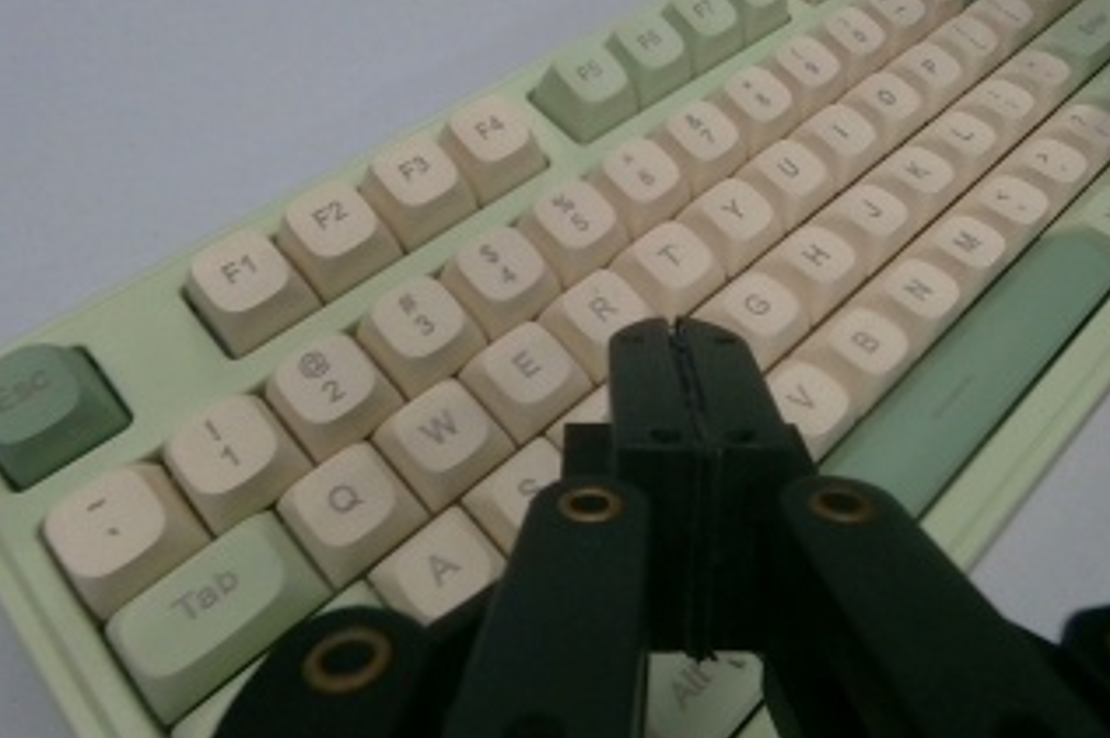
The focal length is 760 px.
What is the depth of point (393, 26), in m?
0.235
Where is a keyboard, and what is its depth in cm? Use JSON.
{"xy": [894, 155], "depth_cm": 17.6}
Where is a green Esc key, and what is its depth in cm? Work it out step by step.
Pixel: (43, 407)
Edge pixels: (9, 355), (72, 456)
Size in pixels = √((72 - 9)² + (456 - 355)²) = 119 px
Actual size ≈ 1.9 cm
Distance from the camera = focal length · actual size / size in pixels = 760 · 1.9 / 119 = 12.1 cm
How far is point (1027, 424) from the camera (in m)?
0.144
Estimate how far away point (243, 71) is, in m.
0.220
